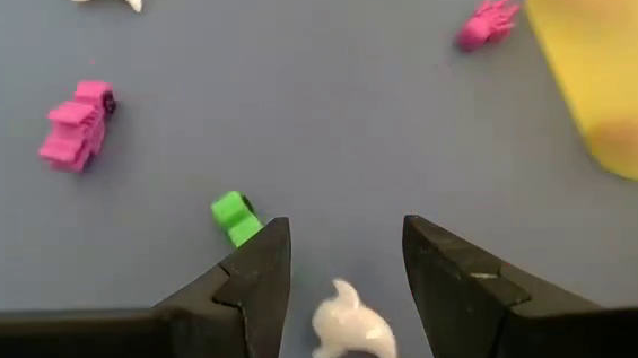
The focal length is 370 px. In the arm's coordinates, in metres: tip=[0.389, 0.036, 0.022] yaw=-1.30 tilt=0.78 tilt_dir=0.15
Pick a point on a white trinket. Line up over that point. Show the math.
White trinket: at (354, 329)
Spot straight below the gripper: (332, 256)
Gap right in the picture ≈ 0.005 m
Gap up in the picture ≈ -0.023 m
Picture right, in the arm's axes = (cos(yaw), sin(yaw)) = (cos(-1.30), sin(-1.30)) = (0.267, -0.964)
Picture up, in the arm's axes = (-sin(yaw), cos(yaw)) = (0.964, 0.267)
Move = gap right × picture right + gap up × picture up = 0.005 × (0.267, -0.964) + (-0.023) × (0.964, 0.267) = (-0.021, -0.011) m
Target = tip + move = (0.389, 0.036) + (-0.021, -0.011) = (0.368, 0.025) m
Distance to move = √((-0.021)² + (-0.011)²) = 0.024 m
Lined up before the move (within 0.02 m)? 0.024 ≥ 0.02, so no
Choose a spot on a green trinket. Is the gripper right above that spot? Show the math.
Green trinket: at (236, 218)
Spot straight below the gripper: (332, 256)
Gap right in the picture ≈ -0.034 m
Gap up in the picture ≈ 0.009 m
Picture right, in the arm's axes = (cos(yaw), sin(yaw)) = (cos(-1.30), sin(-1.30)) = (0.267, -0.964)
Picture up, in the arm's axes = (-sin(yaw), cos(yaw)) = (0.964, 0.267)
Move = gap right × picture right + gap up × picture up = -0.034 × (0.267, -0.964) + 0.009 × (0.964, 0.267) = (0.000, 0.035) m
Target = tip + move = (0.389, 0.036) + (0.000, 0.035) = (0.389, 0.071) m
Distance to move = √(0.000² + 0.035²) = 0.035 m
Lined up (within 0.02 m)? 0.035 ≥ 0.02, so no
